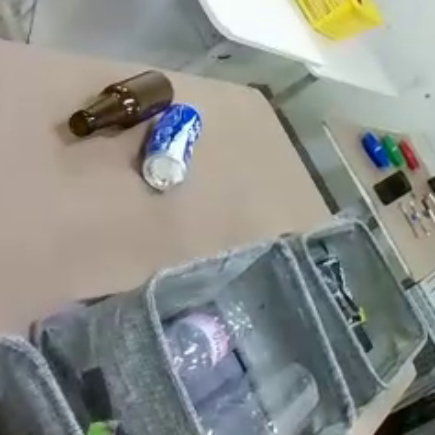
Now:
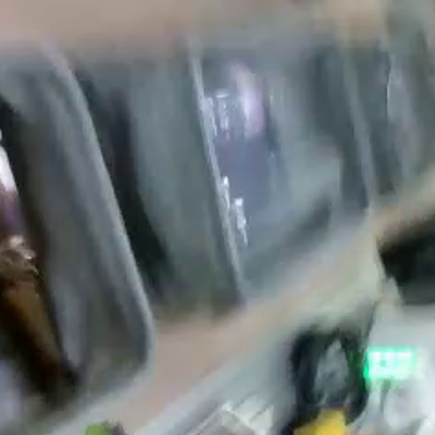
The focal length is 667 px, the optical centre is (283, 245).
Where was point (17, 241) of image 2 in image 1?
out of view
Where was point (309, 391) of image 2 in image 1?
out of view
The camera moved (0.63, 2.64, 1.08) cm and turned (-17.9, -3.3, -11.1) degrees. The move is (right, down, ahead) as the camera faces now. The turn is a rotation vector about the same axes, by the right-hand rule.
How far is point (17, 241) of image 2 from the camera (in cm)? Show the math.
Match in image 1: out of view, so can't triangulate
Estimated depth: about 36.4 cm
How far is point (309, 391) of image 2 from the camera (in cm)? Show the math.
Match in image 1: out of view, so can't triangulate
Estimated depth: about 89.0 cm
